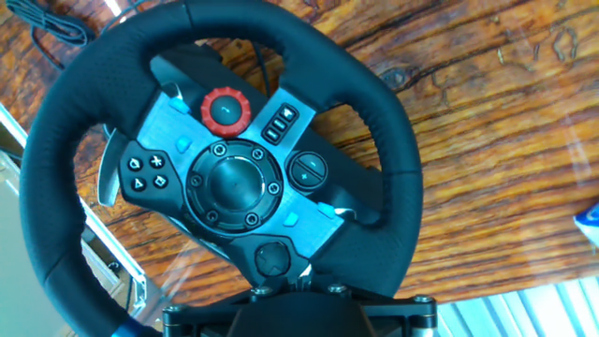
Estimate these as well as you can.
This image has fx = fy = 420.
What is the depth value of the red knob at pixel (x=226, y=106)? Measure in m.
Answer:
0.307
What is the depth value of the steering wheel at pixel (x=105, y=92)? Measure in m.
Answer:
0.290
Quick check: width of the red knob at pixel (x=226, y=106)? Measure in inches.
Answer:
1.4
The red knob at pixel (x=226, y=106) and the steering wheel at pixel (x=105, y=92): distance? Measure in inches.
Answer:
3.2
